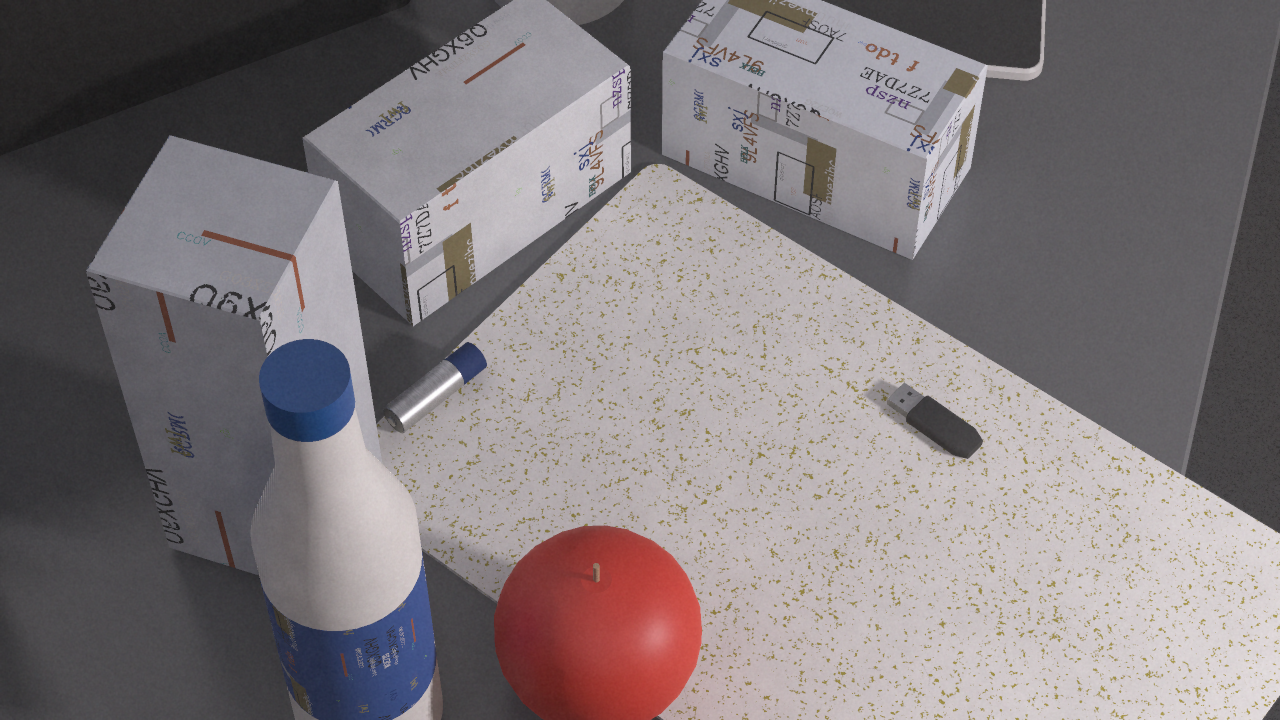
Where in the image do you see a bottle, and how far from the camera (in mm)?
[339,553], 837 mm

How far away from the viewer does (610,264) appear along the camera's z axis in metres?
1.11

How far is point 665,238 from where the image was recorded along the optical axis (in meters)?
1.12

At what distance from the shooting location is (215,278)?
0.86 metres

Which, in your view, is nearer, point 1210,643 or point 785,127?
point 1210,643

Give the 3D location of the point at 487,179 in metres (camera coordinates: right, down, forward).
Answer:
(-0.067, -0.080, 1.059)

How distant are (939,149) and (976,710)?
10.03 inches

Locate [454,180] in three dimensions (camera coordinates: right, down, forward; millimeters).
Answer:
(-81, -78, 1045)

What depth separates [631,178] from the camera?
1.14 meters

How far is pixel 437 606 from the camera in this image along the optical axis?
100.5 cm

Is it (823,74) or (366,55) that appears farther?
(366,55)

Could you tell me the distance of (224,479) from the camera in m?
0.95

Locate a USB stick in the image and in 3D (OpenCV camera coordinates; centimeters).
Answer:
(936,421), at (12.9, 2.7, 104.9)

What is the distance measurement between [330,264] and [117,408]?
0.20 meters

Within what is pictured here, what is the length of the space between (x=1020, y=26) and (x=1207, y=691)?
370 mm

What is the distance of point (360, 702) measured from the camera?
2.988 ft

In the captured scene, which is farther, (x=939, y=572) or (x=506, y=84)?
(x=506, y=84)

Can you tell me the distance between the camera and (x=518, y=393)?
3.499 ft

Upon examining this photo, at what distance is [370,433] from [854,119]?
0.26 meters
